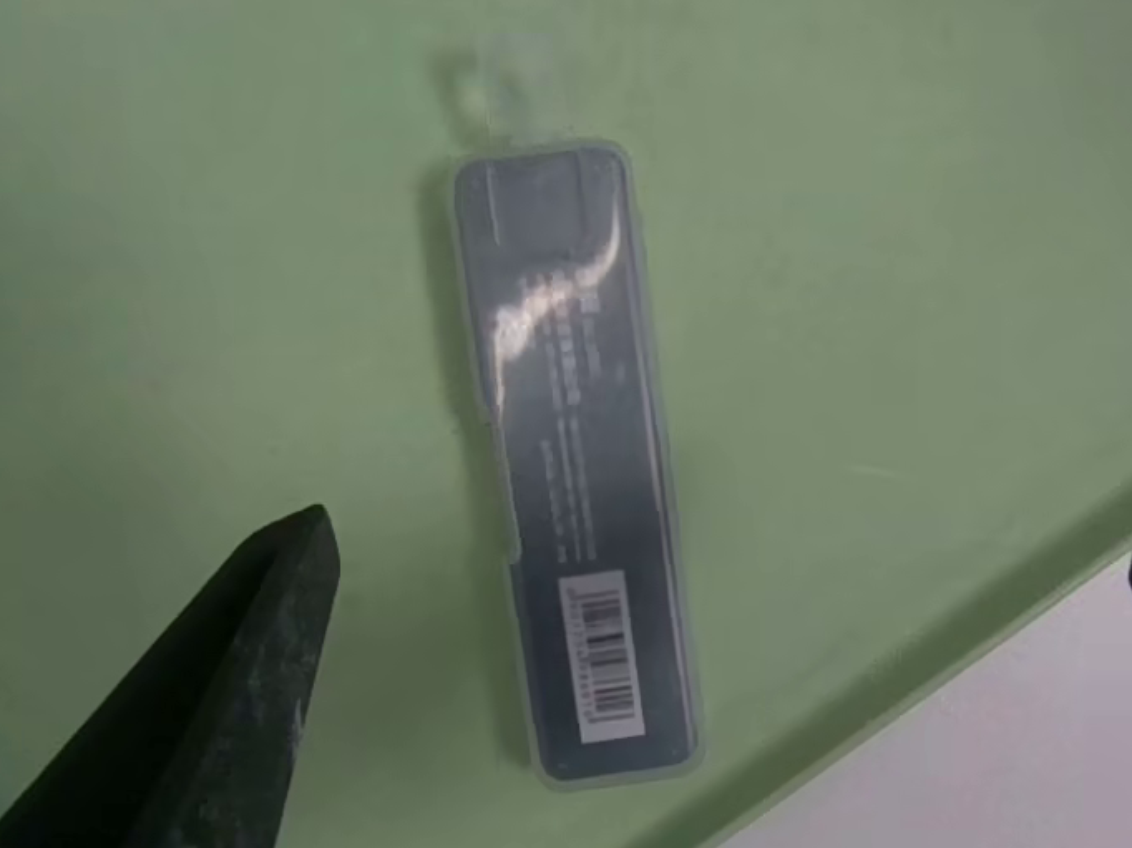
the green tray distance to camera: 21.3cm
distance from the green tray near (x=14, y=312) to the grey case near (x=578, y=462): 11.8cm
the grey case breadth: 3.3cm
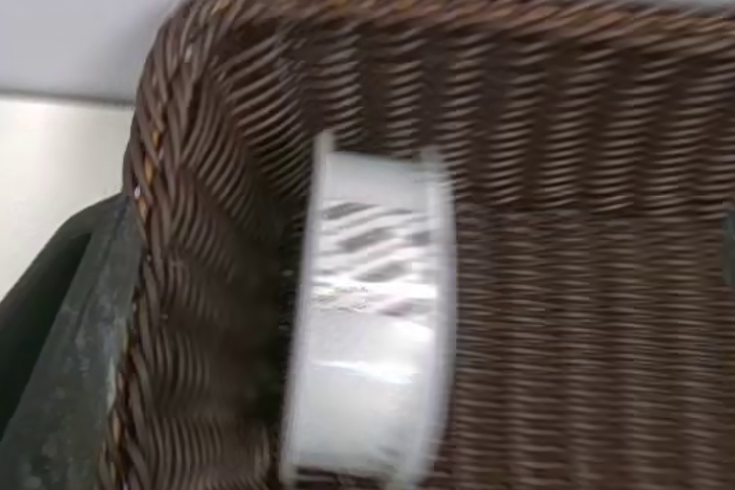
the white tape roll distance to camera: 23.7cm
the white tape roll breadth: 4.3cm
